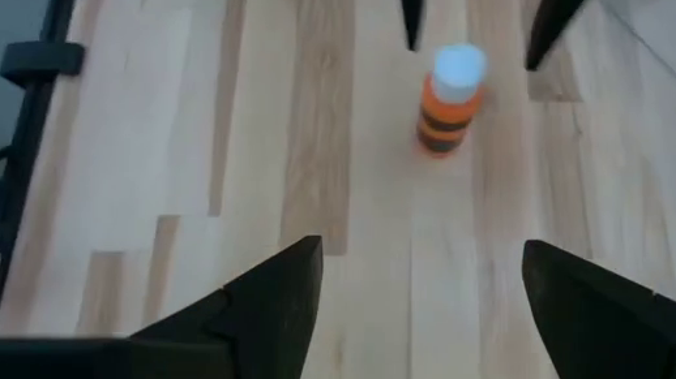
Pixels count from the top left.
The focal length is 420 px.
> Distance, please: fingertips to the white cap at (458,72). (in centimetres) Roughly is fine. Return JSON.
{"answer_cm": 13}
